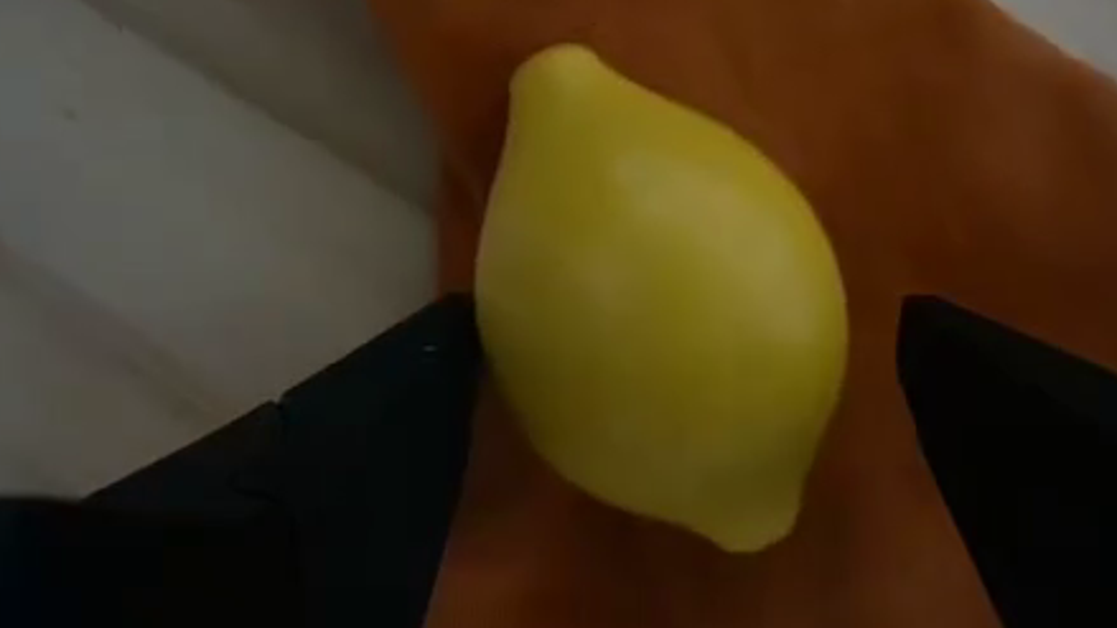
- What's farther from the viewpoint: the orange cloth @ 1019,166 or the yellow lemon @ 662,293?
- the orange cloth
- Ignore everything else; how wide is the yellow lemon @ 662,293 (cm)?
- 4 centimetres
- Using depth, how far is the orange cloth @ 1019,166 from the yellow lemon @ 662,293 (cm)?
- 6 centimetres
